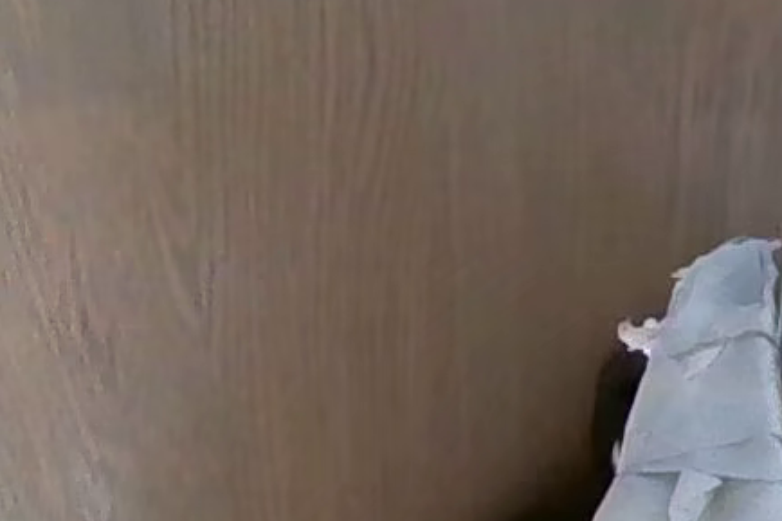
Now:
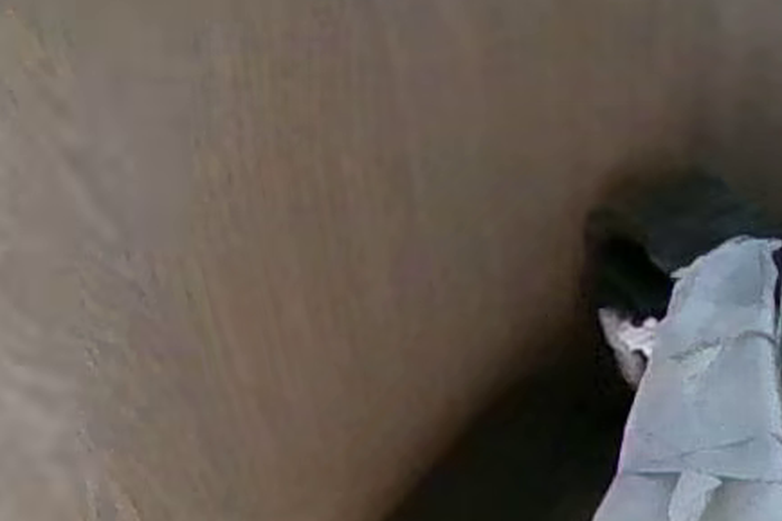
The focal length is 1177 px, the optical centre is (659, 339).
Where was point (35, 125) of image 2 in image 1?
[156, 221]
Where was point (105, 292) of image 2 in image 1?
[181, 381]
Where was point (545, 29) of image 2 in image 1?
[583, 201]
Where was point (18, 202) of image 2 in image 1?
[127, 287]
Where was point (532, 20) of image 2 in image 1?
[573, 192]
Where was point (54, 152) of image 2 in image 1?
[166, 247]
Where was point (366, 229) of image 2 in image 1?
[411, 358]
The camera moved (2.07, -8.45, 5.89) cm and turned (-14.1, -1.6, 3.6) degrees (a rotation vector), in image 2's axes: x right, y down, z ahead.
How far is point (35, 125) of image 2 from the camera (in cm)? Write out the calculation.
Same point in image 1: (156, 221)
Lens distortion: small
Corrected for the turn = (156, 221) rotated by (14.1, 1.6, -3.6) degrees = (153, -49)
Parallax in y = -49 - 125 = -174 px
Pixels from centre = -49 - 339 = -388 px
Depth = (focal length * move down - pixels from centre * move ahead) / parallax = (1177 * (-8.45) - (-388) * 5.89) / (-174) = (-9945.65 - (-2285.32)) / (-174) = -7660.33 / (-174) = 44.0 cm
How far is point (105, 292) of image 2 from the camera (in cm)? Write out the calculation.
Same point in image 1: (181, 381)
Lens distortion: small
Corrected for the turn = (181, 381) rotated by (14.1, 1.6, -3.6) degrees = (205, 119)
Parallax in y = 119 - 292 = -173 px
Pixels from centre = 119 - 339 = -220 px
Depth = (focal length * move down - pixels from centre * move ahead) / parallax = (1177 * (-8.45) - (-220) * 5.89) / (-173) = (-9945.65 - (-1295.8)) / (-173) = -8649.85 / (-173) = 50.0 cm
